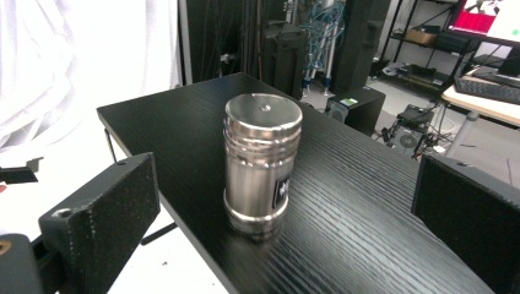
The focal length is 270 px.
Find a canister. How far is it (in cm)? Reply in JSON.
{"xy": [261, 163], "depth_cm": 13.5}
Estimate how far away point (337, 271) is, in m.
0.15
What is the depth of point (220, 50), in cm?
198.2
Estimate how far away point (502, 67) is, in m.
1.23
